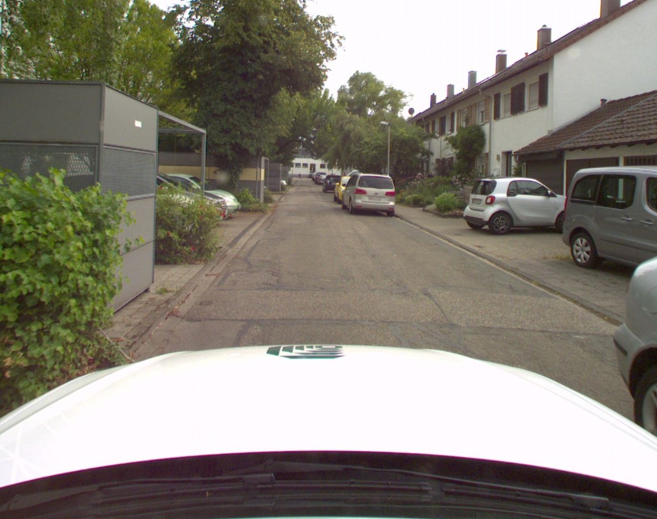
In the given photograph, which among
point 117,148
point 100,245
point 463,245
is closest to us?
point 100,245

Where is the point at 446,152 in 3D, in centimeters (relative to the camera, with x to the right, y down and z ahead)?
(760, -682, 2983)

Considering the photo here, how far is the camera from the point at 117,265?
3.55m

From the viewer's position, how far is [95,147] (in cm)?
406

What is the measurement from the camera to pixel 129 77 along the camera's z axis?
19.3 metres

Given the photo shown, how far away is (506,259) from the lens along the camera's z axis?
369 inches

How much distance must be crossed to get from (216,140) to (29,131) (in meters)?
13.4

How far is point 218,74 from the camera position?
17.1 meters

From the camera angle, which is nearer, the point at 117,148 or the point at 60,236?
the point at 60,236

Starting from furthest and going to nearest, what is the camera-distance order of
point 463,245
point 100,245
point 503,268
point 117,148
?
1. point 463,245
2. point 503,268
3. point 117,148
4. point 100,245

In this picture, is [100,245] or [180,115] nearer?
[100,245]

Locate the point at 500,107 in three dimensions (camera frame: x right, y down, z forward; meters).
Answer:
(8.05, -7.04, 21.42)

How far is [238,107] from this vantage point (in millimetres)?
17215

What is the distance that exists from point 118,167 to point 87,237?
148 cm

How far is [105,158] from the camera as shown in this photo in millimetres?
4141

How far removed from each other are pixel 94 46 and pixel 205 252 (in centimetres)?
385

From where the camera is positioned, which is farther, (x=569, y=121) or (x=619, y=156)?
(x=569, y=121)

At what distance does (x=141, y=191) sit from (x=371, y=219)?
1199cm

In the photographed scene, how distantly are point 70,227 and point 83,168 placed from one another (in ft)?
4.37

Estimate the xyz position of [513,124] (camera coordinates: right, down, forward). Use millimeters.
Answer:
(8107, -5871, 20267)

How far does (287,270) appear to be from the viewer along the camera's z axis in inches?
295

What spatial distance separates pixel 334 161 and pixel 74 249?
36852 millimetres

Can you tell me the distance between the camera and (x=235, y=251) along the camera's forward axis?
9.13 metres
